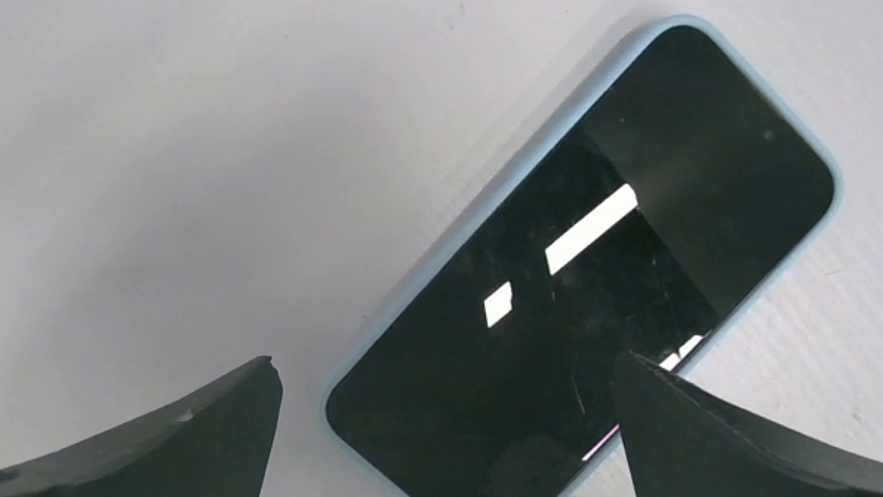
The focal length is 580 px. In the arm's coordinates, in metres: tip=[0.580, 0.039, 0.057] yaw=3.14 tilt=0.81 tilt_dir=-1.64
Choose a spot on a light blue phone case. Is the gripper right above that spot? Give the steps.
Light blue phone case: at (634, 43)
Going straight down, the gripper lands at: (439, 347)
Gap right in the image ≈ 0.060 m
Gap up in the image ≈ 0.093 m
Image right, in the arm's axes = (cos(yaw), sin(yaw)) = (cos(3.14), sin(3.14)) = (-1.000, 0.002)
Image up, in the arm's axes = (-sin(yaw), cos(yaw)) = (-0.002, -1.000)
Move = gap right · image right + gap up · image up = 0.060 · (-1.000, 0.002) + 0.093 · (-0.002, -1.000) = (-0.060, -0.093) m
New position = tip + move = (0.580, 0.039) + (-0.060, -0.093) = (0.520, -0.054) m
Distance to move = √((-0.060)² + (-0.093)²) = 0.111 m
Lined up (within 0.02 m)? 0.111 ≥ 0.02, so no
